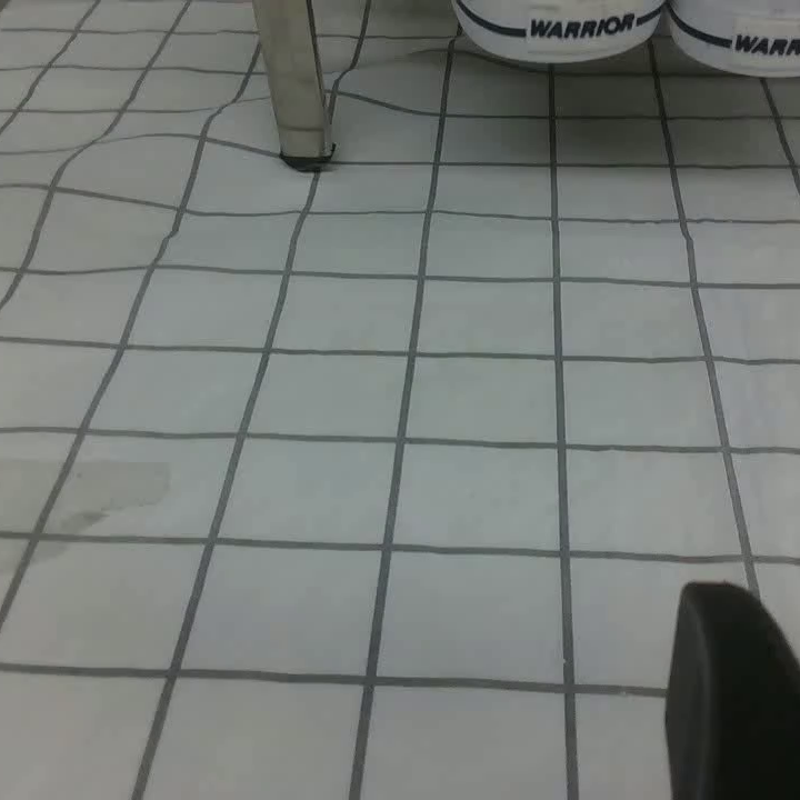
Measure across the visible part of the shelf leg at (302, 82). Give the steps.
Actual size ≈ 2.1 cm
Edges: (269, 88), (322, 80)
Size in the image = √((322 − 269)² + (88 − 80)²) = 54 px
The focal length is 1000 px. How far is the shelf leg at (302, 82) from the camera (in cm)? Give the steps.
Depth = focal length × actual size / size in the image = 1000 × 2.1 / 54 = 38.9 cm
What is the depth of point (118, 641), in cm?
25.4
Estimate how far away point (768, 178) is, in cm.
39.6
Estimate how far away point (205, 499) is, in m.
0.286
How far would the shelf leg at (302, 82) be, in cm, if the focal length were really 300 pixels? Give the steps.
Depth = focal length × actual size / size in the image = 300 × 2.1 / 54 = 11.7 cm
